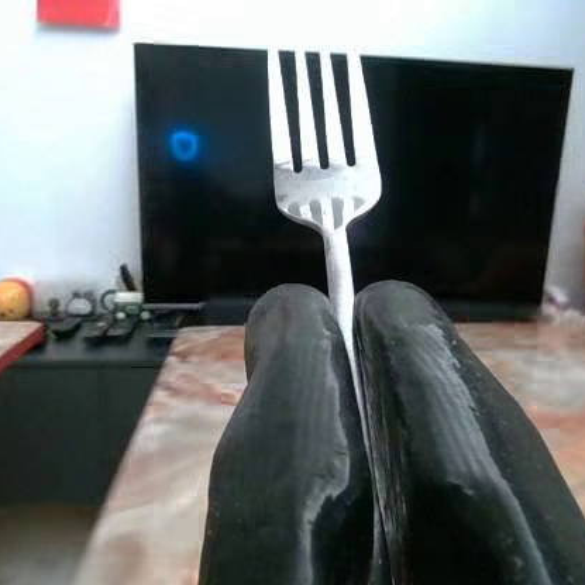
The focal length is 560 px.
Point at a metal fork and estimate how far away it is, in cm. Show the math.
Position in the image: (322, 198)
Edge pixels: (280, 208), (375, 202)
Size in pixels = √((375 - 280)² + (208 - 202)²) = 95 px
Physical size ≈ 2.0 cm
Depth = focal length × physical size / size in pixels = 560 × 2.0 / 95 = 11.8 cm
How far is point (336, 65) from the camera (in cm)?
14.5
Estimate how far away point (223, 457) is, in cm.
6.8
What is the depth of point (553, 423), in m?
0.532
